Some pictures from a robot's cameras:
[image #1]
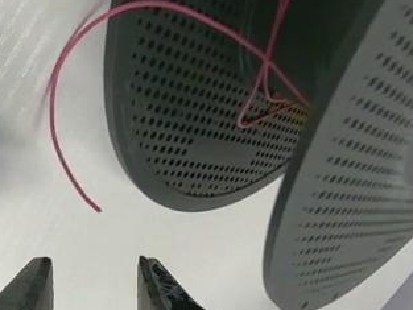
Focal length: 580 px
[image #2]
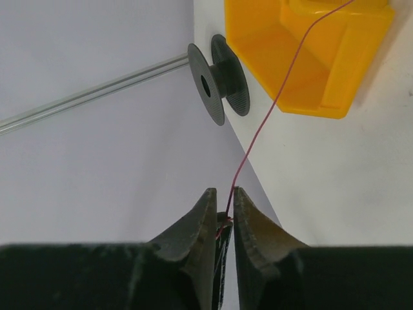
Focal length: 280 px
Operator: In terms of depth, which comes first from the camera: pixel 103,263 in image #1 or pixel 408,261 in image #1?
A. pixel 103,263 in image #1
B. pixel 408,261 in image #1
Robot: A
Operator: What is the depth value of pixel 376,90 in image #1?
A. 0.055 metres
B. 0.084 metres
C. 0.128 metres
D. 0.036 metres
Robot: C
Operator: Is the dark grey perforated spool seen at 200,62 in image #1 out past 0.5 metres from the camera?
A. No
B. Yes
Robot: A
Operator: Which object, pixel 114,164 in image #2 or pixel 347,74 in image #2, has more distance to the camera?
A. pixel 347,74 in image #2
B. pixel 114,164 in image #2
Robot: B
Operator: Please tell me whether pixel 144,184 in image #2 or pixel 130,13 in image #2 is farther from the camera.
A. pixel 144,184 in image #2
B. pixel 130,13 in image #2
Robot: A
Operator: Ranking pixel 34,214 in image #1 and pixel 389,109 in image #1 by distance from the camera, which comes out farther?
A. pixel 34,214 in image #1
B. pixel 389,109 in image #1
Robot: A
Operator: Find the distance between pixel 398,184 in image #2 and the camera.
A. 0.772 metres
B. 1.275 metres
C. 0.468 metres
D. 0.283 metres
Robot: D
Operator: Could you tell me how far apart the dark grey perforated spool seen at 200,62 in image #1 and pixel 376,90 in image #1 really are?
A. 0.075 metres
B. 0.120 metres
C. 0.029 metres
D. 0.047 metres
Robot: A
